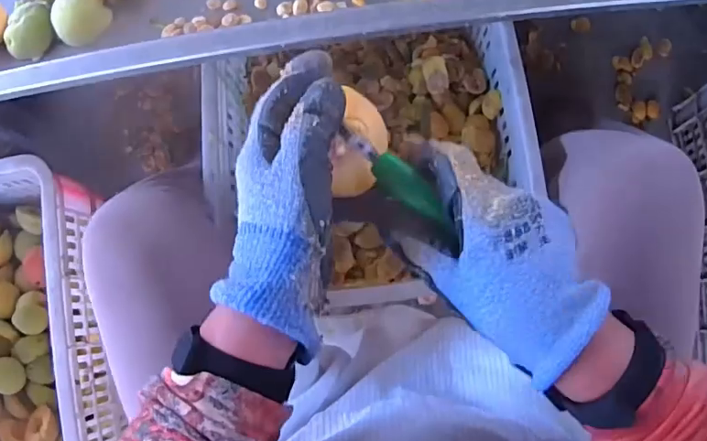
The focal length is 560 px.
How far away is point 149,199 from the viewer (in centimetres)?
44.4

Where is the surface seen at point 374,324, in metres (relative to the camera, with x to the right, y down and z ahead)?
(0.025, 0.119, 0.636)

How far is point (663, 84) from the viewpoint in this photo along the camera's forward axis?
85.3 cm

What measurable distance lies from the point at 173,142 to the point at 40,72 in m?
0.44

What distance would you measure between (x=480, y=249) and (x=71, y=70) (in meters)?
0.37

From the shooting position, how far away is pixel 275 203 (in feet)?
0.91

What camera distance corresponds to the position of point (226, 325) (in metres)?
0.28

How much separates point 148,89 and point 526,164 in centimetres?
62.2

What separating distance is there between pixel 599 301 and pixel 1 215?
0.76m

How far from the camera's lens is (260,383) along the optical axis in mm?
284

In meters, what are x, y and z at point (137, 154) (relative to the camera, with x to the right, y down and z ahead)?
(-0.353, -0.103, 0.870)

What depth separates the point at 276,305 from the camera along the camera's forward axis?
0.27 meters

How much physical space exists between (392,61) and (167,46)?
37.1 cm

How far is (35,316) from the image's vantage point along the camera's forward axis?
2.264 feet

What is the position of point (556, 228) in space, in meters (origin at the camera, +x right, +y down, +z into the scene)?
(0.111, 0.007, 0.295)

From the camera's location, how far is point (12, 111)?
872mm

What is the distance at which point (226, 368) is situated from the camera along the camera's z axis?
0.27 metres

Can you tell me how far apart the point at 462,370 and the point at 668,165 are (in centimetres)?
25.3
